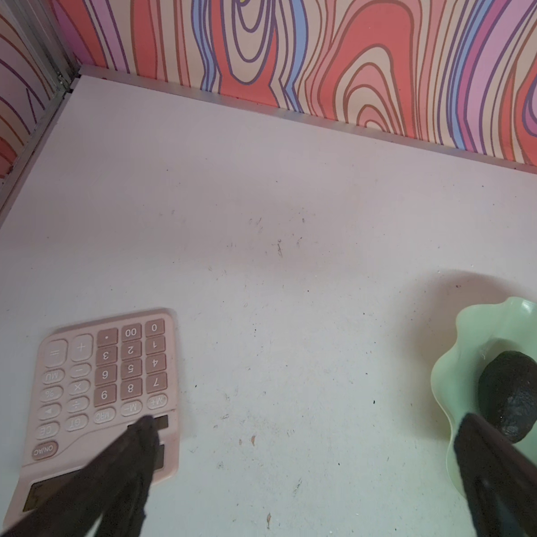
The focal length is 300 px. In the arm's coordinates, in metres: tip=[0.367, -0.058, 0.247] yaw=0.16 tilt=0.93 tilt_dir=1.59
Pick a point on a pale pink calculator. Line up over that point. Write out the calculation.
Pale pink calculator: pixel (106, 386)
Going straight down, the gripper lands at: (258, 426)
Offset right in the image ≈ -0.141 m
Offset up in the image ≈ 0.032 m
Image right, in the arm's axes = (cos(yaw), sin(yaw)) = (cos(0.16), sin(0.16)) = (0.987, 0.159)
Image up, in the arm's axes = (-sin(yaw), cos(yaw)) = (-0.159, 0.987)
Move = offset right × image right + offset up × image up = -0.141 × (0.987, 0.159) + 0.032 × (-0.159, 0.987) = (-0.144, 0.009) m
New position = tip + move = (0.367, -0.058) + (-0.144, 0.009) = (0.223, -0.049) m
Length of the move = √((-0.144)² + 0.009²) = 0.144 m
Lined up to begin with (within 0.02 m)? 0.144 ≥ 0.02, so no
